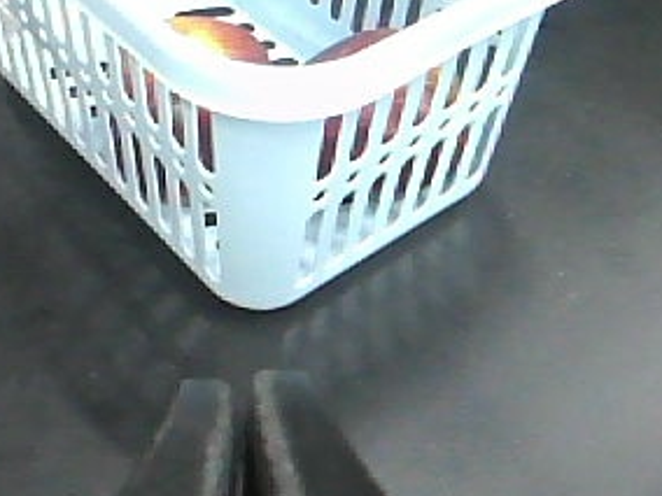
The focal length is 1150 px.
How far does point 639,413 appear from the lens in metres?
0.464

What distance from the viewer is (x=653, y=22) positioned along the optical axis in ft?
2.090

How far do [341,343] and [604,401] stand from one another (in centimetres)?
10.5

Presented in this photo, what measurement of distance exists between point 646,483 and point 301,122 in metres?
0.191

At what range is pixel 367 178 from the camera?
1.456 feet

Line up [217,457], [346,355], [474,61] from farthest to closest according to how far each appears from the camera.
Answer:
[346,355] → [474,61] → [217,457]

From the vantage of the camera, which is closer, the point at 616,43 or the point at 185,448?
the point at 185,448

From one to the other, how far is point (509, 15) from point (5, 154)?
25.2 cm

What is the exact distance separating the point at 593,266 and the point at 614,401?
0.232ft

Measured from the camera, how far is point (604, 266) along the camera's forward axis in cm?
51.5

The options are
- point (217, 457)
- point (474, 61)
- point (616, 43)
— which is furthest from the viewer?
point (616, 43)

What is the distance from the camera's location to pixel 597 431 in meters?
0.457

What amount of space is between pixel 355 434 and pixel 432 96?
5.24 inches

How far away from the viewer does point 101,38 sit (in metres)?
0.435

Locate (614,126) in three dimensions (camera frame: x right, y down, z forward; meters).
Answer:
(0.139, -0.060, 0.576)

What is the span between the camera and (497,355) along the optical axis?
1.565 ft

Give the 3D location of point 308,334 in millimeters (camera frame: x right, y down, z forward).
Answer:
(-10, 36, 476)

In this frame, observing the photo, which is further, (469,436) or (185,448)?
(469,436)

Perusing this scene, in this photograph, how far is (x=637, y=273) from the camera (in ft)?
1.682

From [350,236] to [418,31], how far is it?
4.35 inches

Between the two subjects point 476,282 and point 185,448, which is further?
point 476,282

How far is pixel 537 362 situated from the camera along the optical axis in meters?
0.477

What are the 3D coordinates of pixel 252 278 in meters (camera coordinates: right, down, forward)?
(-0.031, 0.013, 0.455)
